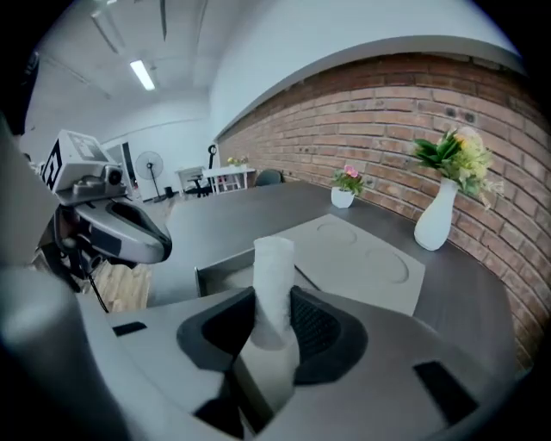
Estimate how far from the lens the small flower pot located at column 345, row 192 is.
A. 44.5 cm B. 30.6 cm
A.
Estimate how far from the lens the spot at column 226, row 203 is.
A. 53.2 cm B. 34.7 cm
A.
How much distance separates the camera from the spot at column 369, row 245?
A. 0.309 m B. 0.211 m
B.
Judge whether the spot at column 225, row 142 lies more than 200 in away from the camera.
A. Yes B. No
B.
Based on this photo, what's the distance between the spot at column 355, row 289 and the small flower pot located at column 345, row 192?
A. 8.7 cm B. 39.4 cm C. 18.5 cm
B.
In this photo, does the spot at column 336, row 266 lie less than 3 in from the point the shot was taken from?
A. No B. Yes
A.
